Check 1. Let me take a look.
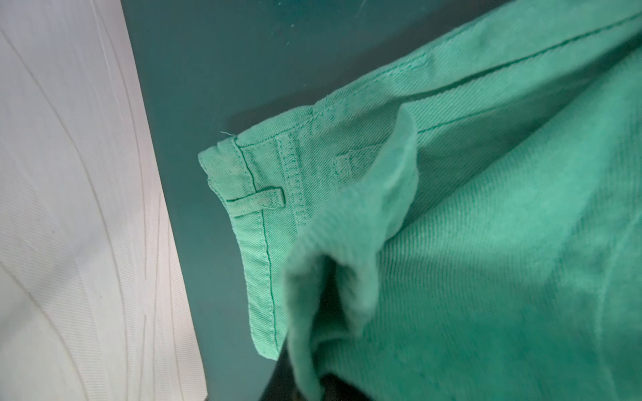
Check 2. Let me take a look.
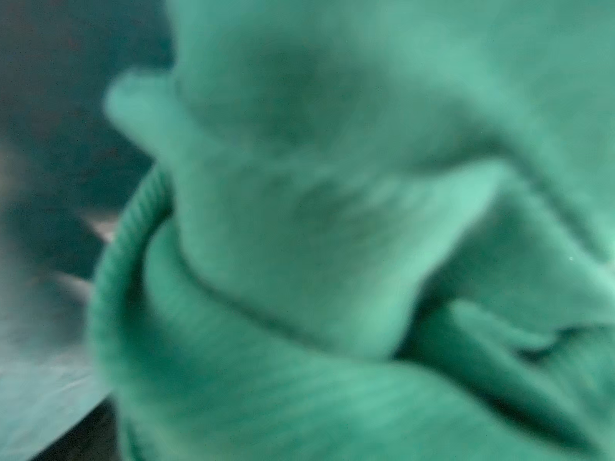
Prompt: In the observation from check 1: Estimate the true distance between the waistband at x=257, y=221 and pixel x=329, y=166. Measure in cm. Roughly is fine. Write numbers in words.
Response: seven centimetres

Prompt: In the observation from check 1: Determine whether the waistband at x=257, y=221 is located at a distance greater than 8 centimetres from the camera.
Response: yes

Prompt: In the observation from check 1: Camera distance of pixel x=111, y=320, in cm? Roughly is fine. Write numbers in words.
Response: twenty-four centimetres

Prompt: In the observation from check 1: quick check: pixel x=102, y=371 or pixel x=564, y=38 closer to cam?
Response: pixel x=564, y=38

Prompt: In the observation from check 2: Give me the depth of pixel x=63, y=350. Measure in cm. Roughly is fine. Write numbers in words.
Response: eight centimetres

